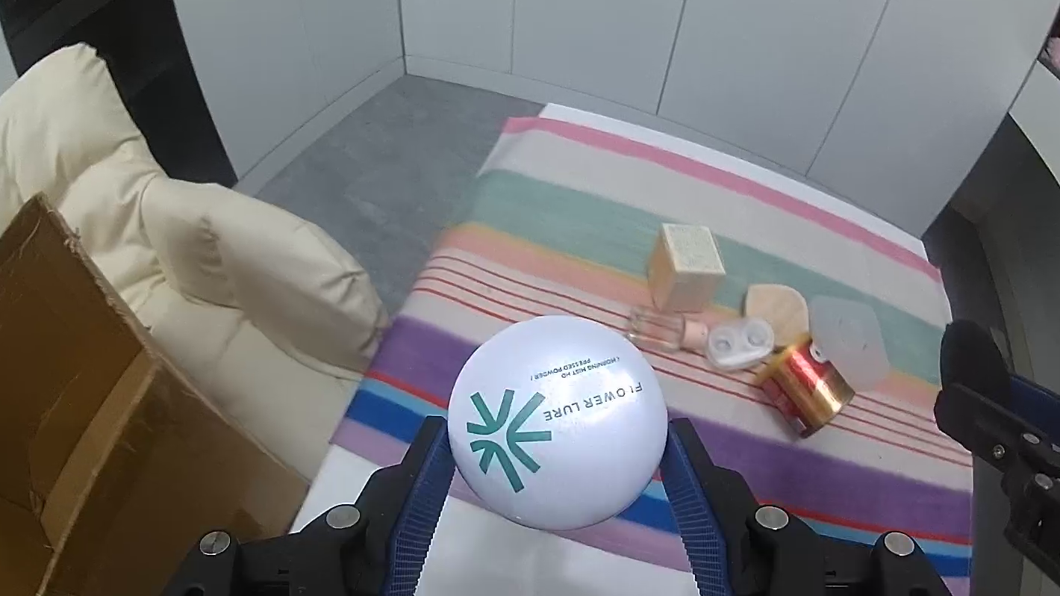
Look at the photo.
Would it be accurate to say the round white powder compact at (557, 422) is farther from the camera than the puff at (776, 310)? no
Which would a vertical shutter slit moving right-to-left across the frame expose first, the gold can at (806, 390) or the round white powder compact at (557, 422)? the gold can
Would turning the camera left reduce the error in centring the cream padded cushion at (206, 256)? yes
